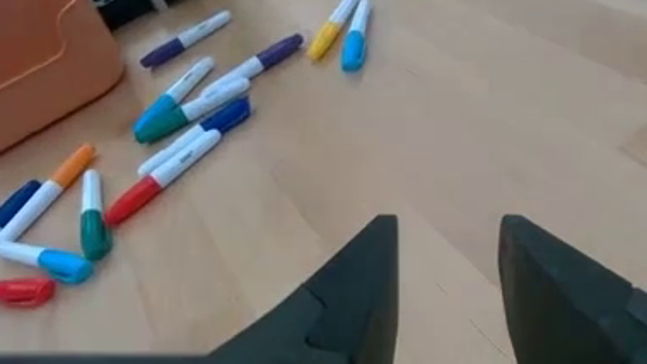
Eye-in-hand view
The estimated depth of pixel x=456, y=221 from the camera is 264 mm.
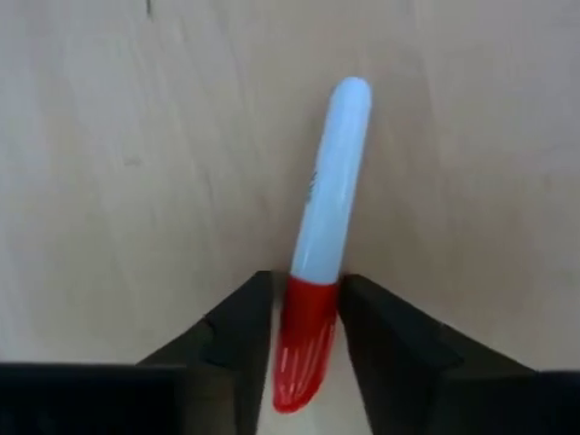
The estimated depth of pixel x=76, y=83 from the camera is 108 mm.
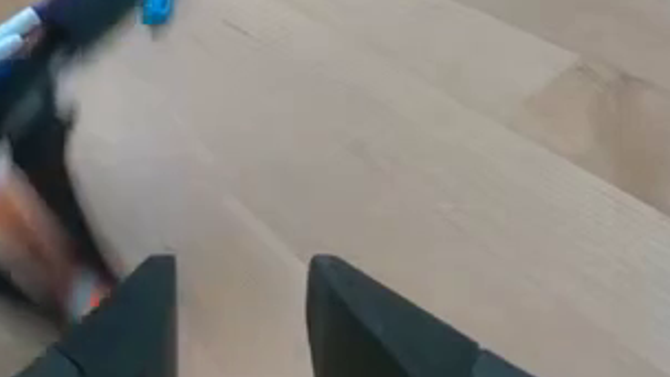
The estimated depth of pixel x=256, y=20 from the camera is 358 mm.
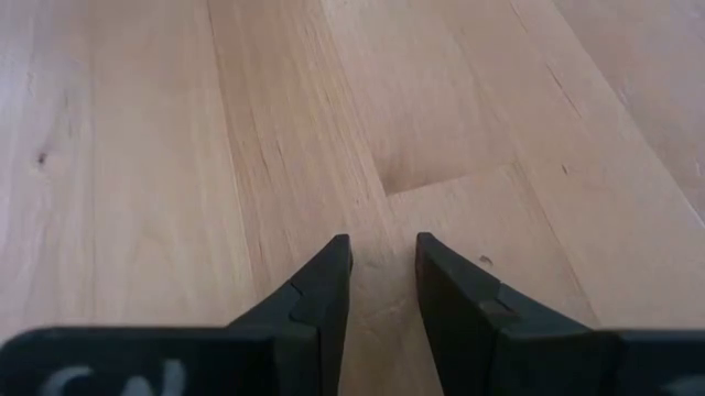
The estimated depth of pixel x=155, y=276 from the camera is 113 mm.
